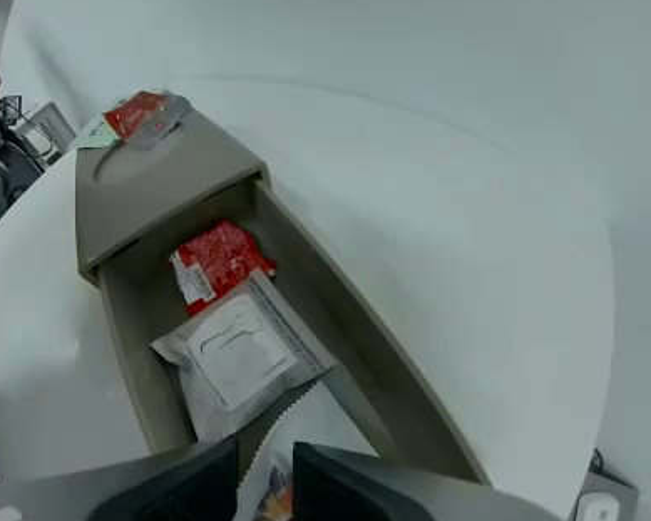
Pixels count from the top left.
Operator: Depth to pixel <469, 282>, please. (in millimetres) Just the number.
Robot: 179
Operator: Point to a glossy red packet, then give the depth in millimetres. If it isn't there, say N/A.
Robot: <218, 255>, 152 millimeters
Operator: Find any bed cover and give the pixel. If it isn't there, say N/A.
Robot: N/A
